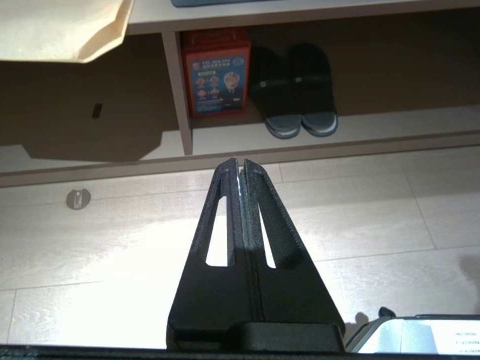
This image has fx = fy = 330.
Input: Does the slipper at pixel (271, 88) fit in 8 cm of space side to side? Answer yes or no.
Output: No.
